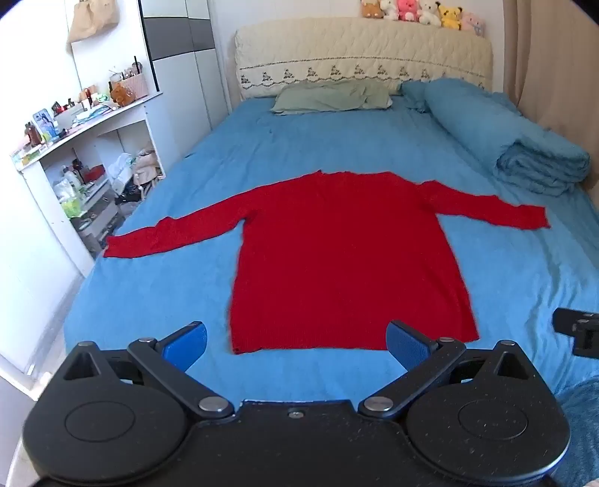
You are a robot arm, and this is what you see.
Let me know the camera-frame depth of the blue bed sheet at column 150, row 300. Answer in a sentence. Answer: The blue bed sheet at column 150, row 300 sits about 0.491m away.
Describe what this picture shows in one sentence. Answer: A red long-sleeved top is spread out on a blue-covered bed in a bedroom, with black robotic grippers in the foreground and a cluttered white desk to the left.
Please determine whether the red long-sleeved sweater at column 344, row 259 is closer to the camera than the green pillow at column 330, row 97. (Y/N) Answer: Y
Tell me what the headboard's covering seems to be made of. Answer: It seems to be made of quilted, cream-coloured fabric.
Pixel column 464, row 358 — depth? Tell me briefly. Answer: Approximately 0.082m.
